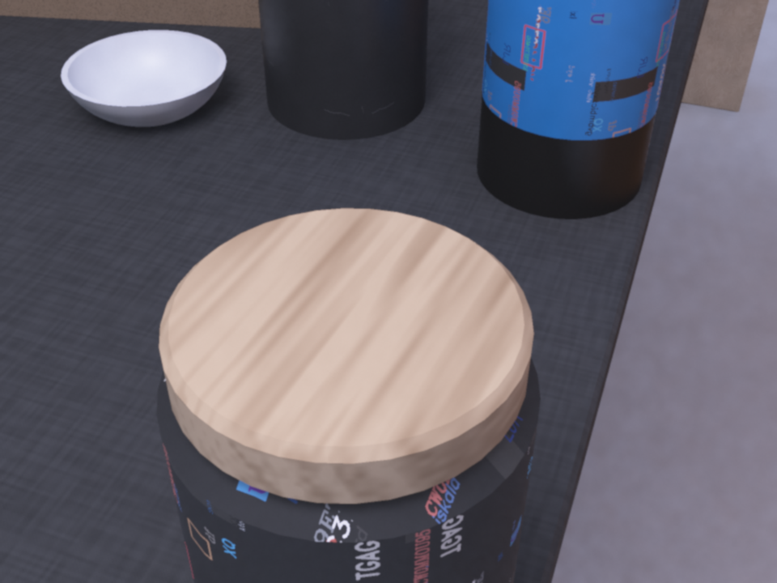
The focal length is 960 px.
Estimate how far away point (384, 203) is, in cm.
42.9
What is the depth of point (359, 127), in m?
0.47
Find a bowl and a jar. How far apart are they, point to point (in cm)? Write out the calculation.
Bowl: pixel (145, 76), depth ≈ 50.7 cm
Jar: pixel (349, 404), depth ≈ 17.1 cm
Gap across the image ≈ 18.0 cm
Depth gap = 50.7 − 17.1 = 33.6 cm
Distance = √(gap across the image² + depth gap²) = √(18.0² + 33.6²) = 38.1 cm
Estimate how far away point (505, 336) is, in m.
0.18
